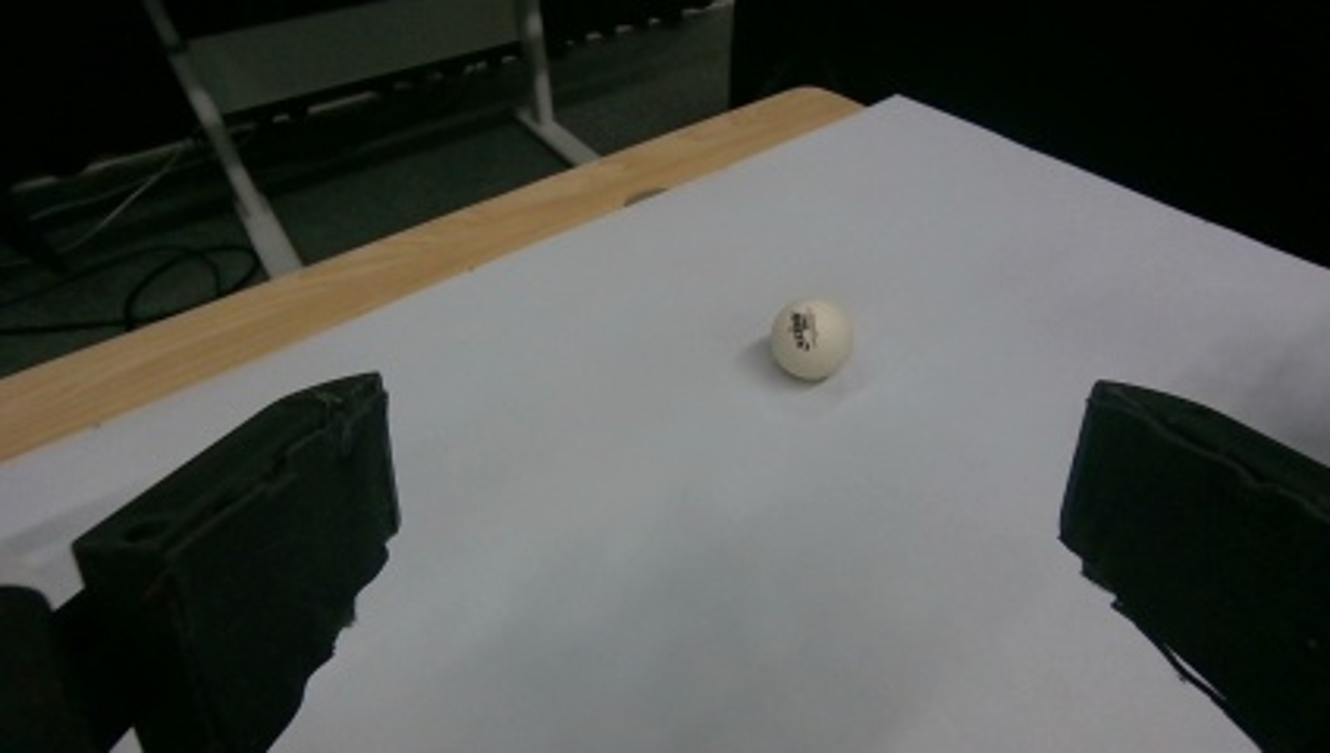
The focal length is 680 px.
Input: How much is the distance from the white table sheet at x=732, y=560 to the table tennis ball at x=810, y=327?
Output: Around 11.4 centimeters.
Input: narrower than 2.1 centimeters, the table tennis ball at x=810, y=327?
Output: No.
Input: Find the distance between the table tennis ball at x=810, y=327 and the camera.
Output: Around 32.0 centimeters.
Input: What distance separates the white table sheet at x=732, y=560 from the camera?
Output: Around 27.5 centimeters.
